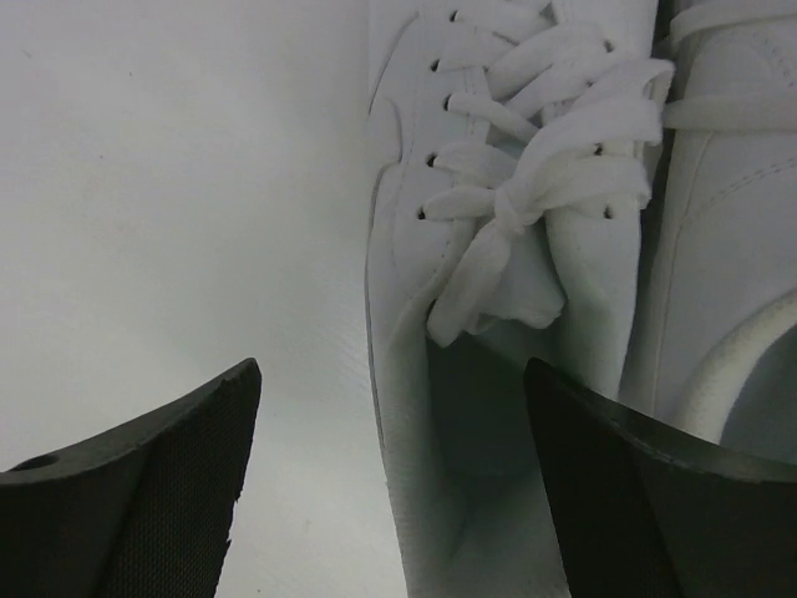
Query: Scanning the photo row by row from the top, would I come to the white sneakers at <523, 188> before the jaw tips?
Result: Yes.
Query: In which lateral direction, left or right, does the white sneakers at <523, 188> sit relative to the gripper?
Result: I'm going with right.
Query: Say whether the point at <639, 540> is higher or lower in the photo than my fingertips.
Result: In the photo, the point at <639, 540> appears lower than the fingertips.
